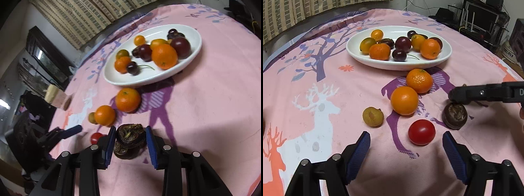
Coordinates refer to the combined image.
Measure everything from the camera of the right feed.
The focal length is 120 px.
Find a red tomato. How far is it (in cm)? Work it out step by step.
Pixel: (422, 132)
Opposite edges: (411, 142), (431, 122)
Apparent size = sqrt((431 - 411)^2 + (142 - 122)^2) = 28 px
Physical size: about 3.1 cm
Depth = focal length * physical size / apparent size = 120 * 3.1 / 28 = 13.3 cm
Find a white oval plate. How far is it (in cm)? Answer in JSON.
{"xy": [400, 66], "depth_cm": 18.7}
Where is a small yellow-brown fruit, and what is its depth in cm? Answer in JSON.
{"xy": [373, 116], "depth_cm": 13.8}
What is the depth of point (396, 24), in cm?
44.9
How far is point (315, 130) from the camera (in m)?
0.133
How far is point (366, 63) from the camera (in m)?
0.197
